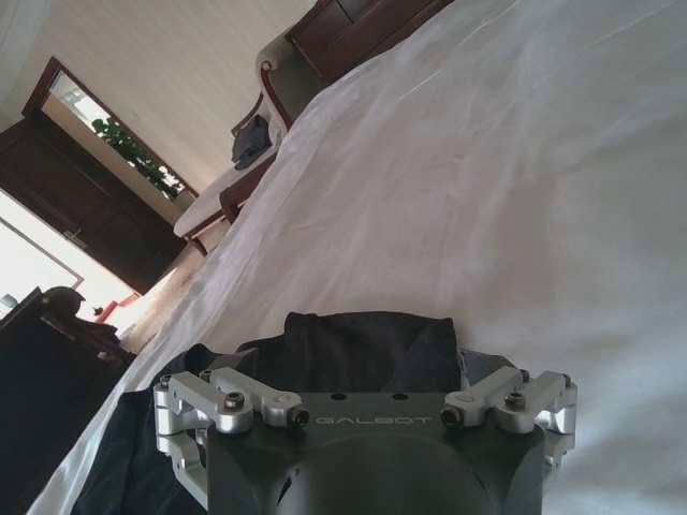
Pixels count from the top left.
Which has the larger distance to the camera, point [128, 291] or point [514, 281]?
Point [128, 291]

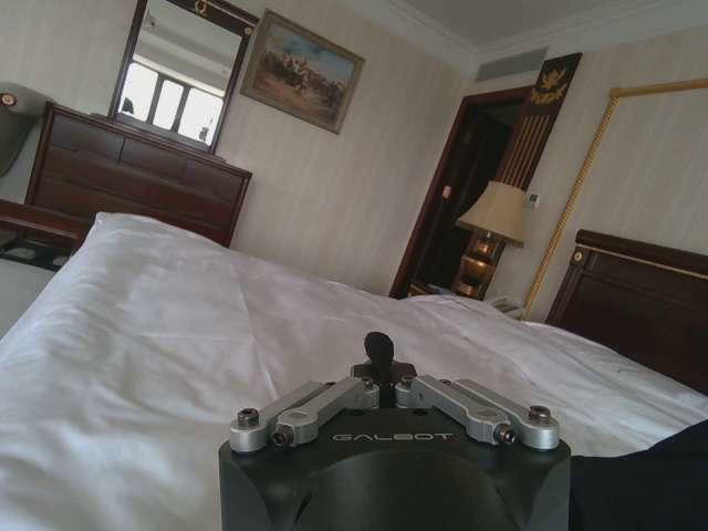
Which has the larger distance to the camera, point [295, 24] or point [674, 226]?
Point [295, 24]

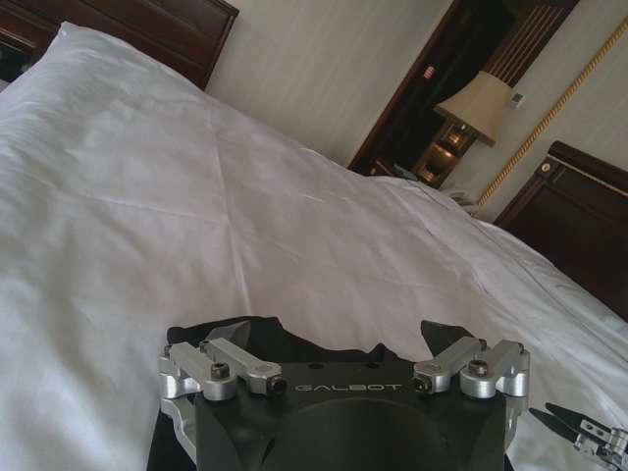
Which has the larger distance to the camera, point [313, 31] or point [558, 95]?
Point [313, 31]

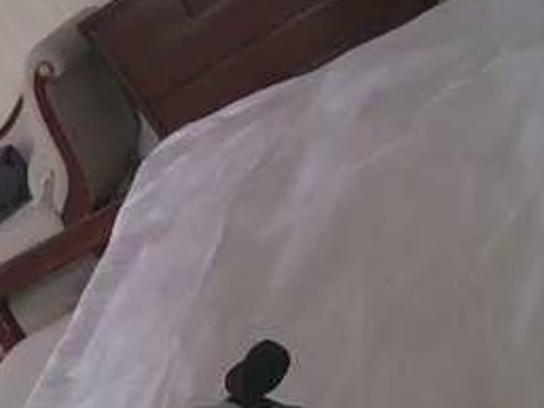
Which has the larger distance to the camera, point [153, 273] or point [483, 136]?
Point [153, 273]

